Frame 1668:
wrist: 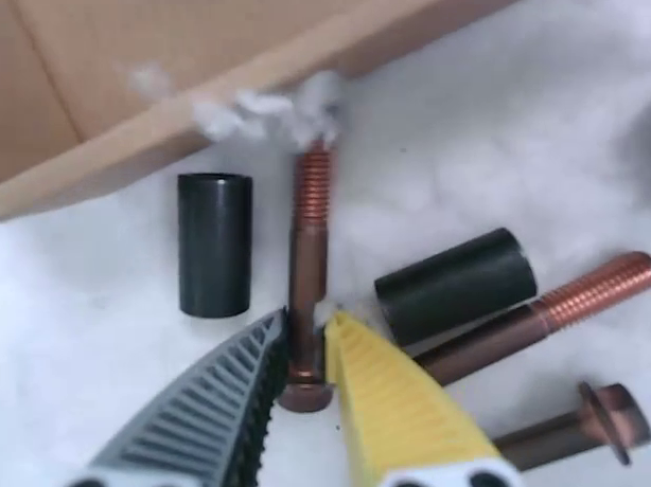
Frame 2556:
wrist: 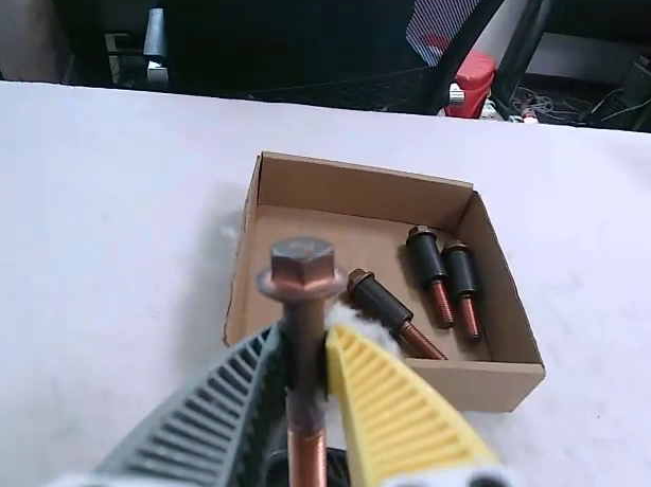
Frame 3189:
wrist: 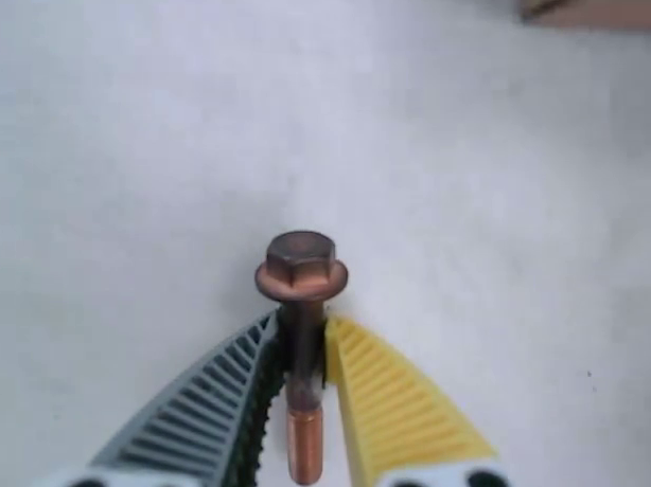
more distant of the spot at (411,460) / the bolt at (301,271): bolt at (301,271)
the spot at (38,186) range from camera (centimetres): 13.6
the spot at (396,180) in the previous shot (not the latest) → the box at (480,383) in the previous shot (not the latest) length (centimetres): 15.4
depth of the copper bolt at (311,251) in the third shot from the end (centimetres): 12.2
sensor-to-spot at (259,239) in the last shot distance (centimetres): 13.5
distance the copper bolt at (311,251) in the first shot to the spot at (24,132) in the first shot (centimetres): 6.8
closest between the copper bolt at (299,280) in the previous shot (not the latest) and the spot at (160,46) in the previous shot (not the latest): copper bolt at (299,280) in the previous shot (not the latest)
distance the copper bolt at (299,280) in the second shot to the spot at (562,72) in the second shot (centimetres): 242.9
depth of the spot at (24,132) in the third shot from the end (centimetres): 10.1
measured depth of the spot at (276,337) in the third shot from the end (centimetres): 11.5
